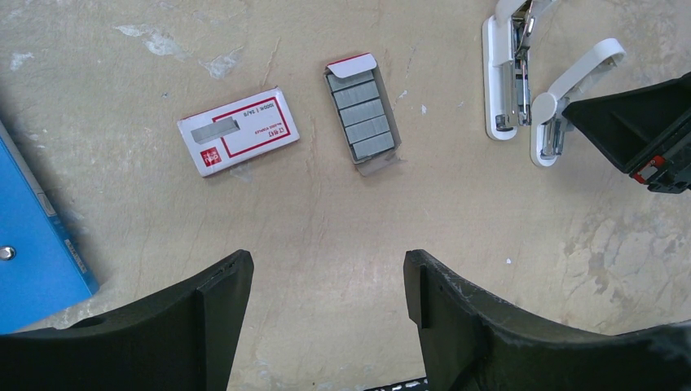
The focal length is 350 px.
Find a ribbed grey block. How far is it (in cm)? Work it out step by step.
Position in the image: (370, 128)
Edge pixels: (347, 136), (387, 123)
Span in the image = sqrt((387 - 347)^2 + (136 - 123)^2) = 42 px
Actual span: about 3.3 cm
Depth = focal length * actual span / span in the image = 350 * 3.3 / 42 = 27.5 cm
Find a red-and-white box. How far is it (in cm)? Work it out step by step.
Position in the image: (231, 133)
Edge pixels: (189, 150), (289, 110)
Span in the image = sqrt((289 - 189)^2 + (150 - 110)^2) = 108 px
Actual span: about 6.8 cm
Depth = focal length * actual span / span in the image = 350 * 6.8 / 108 = 22.0 cm
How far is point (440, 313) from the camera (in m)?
0.104
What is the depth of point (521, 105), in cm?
28.6
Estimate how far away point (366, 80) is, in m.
0.258
